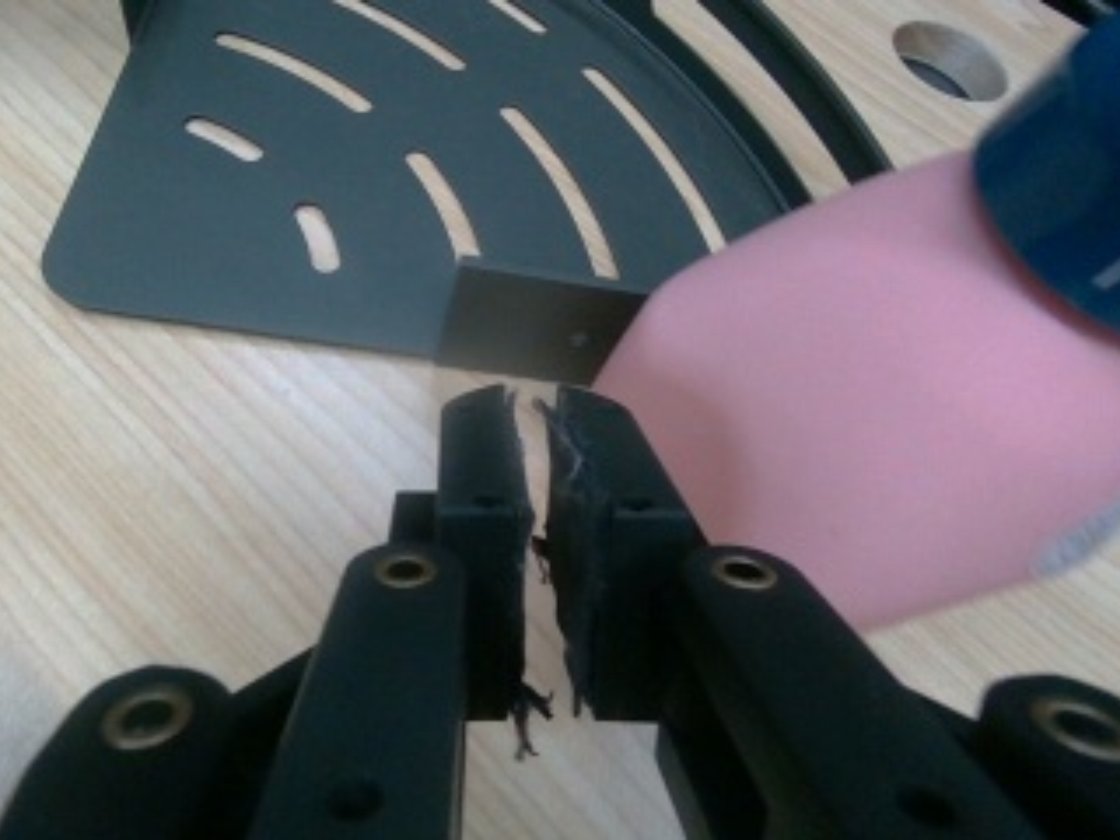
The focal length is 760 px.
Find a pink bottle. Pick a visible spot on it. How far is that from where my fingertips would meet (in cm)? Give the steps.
Where the fingertips would meet: at (514, 463), depth ≈ 11.2 cm
Pink bottle: at (904, 376), depth ≈ 9.8 cm
Forward = object depth - fingertip depth = 9.8 - 11.2 = -1.4 cm
Right of the fingertips ≈ 5.0 cm
Down from the fingertips ≈ -1.2 cm
Distance = sqrt(forward^2 + right^2 + down^2) = sqrt((-1.4)^2 + 5.0^2 + (-1.2)^2) = 5.3 cm
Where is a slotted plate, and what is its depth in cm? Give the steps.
Pixel: (292, 110)
Edge pixels: (78, 178), (778, 178)
Span in the image = 778 - 78 = 700 px
Physical span ≈ 21.3 cm
Depth = focal length * physical span / span in the image = 760 * 21.3 / 700 = 23.1 cm
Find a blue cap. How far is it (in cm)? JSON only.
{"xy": [1086, 155], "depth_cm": 7.9}
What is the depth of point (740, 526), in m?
0.098
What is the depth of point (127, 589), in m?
0.160
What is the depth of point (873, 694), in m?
0.056
